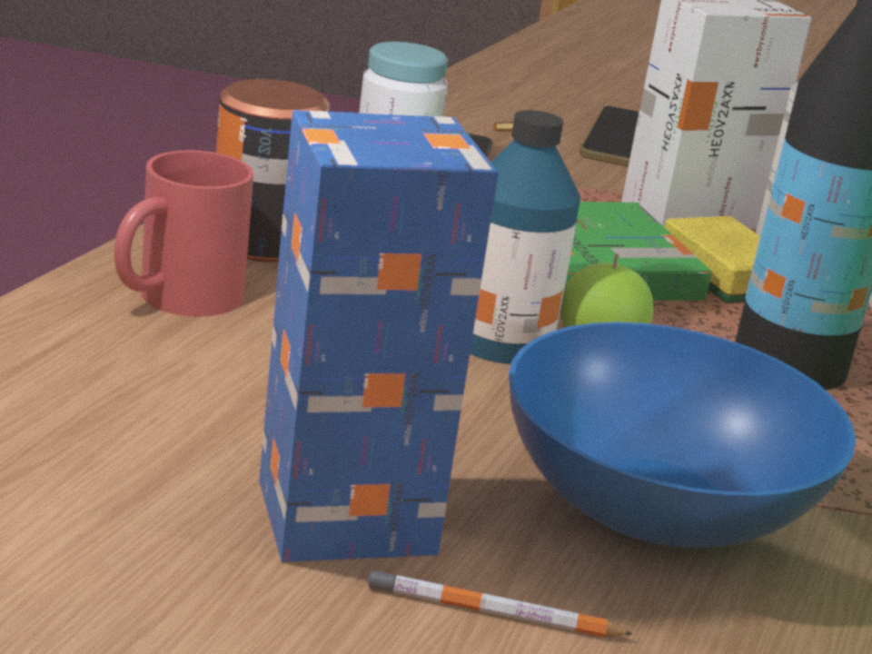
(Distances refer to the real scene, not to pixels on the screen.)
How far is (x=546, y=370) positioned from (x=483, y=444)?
5.5 cm

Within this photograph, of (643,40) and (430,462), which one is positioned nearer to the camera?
(430,462)

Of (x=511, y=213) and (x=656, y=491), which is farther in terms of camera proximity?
(x=511, y=213)

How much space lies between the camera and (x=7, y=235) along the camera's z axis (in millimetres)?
2519

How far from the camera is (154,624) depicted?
2.120ft

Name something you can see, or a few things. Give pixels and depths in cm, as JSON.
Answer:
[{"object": "box", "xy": [371, 331], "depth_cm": 65.4}, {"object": "pencil", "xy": [494, 605], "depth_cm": 68.1}]

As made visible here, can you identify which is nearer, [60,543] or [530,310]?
[60,543]

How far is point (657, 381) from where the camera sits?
33.35 inches

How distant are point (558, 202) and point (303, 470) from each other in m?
0.281

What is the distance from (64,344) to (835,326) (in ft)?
1.553

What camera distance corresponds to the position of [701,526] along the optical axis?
27.56 inches

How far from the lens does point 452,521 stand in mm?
751

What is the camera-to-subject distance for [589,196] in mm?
1212

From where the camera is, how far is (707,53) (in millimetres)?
1095

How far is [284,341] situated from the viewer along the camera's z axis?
0.691 metres

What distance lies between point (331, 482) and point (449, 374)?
0.249ft

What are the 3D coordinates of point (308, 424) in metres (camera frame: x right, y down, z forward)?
(-0.058, 0.045, 0.668)

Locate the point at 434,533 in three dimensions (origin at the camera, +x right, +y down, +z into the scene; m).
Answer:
(-0.001, 0.101, 0.715)
